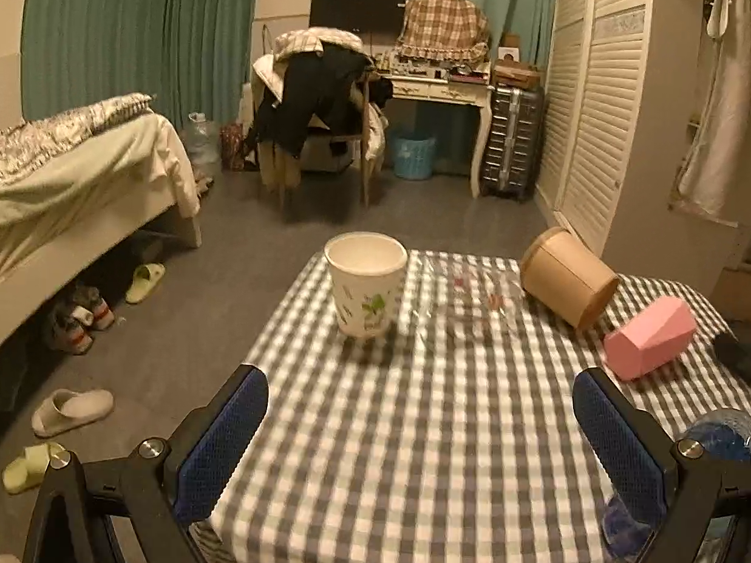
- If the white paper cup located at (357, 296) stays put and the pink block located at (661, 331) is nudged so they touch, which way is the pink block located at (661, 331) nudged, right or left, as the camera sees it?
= left
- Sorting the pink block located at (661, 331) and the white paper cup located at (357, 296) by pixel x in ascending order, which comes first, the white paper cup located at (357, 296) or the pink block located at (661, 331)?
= the white paper cup
